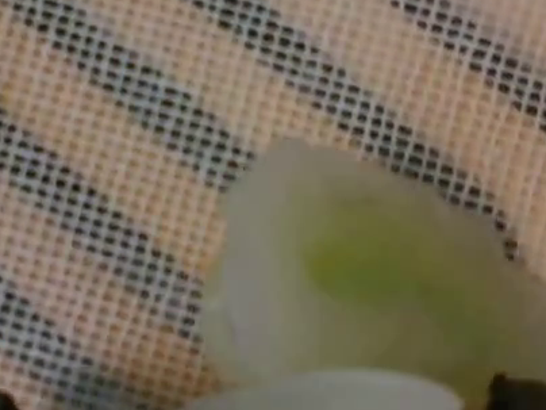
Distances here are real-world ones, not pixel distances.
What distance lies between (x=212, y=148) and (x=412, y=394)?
3.7 cm

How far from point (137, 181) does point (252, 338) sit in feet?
0.073

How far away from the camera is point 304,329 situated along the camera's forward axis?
0.118m

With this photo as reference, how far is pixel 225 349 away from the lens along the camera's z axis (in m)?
0.123

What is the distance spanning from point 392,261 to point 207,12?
1.37 inches

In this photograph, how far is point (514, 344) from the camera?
0.402 ft

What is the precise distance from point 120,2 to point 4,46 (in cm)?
1.4

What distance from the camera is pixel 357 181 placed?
12.2 centimetres

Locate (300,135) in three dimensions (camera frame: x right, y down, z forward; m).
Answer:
(0.003, -0.007, 0.131)

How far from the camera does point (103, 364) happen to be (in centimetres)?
12.7

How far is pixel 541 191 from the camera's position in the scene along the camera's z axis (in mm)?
133

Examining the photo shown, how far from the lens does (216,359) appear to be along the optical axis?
0.408 ft

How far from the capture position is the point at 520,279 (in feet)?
0.416

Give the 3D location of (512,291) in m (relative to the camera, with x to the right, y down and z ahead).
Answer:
(0.024, 0.009, 0.124)

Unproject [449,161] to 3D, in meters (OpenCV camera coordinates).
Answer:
(0.019, -0.005, 0.133)

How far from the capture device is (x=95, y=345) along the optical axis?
128mm

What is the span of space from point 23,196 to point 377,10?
4.3cm
